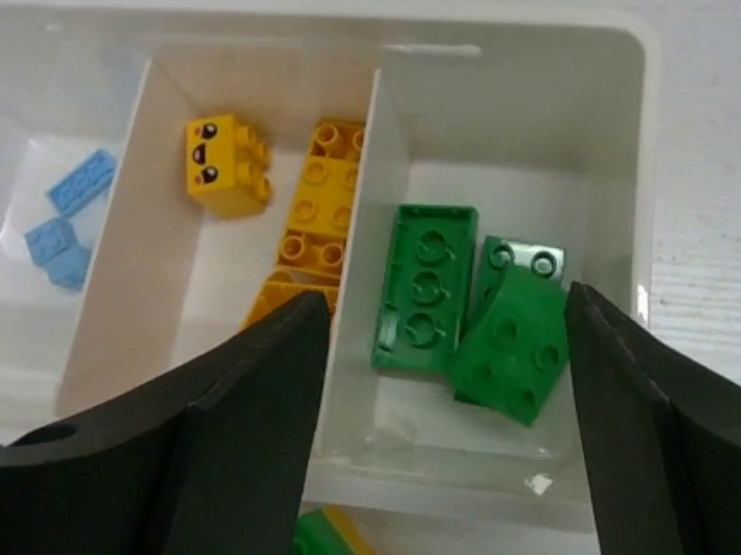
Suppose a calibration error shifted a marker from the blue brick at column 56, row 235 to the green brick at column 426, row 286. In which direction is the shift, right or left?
Right
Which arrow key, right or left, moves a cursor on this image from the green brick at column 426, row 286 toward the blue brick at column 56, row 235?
Left
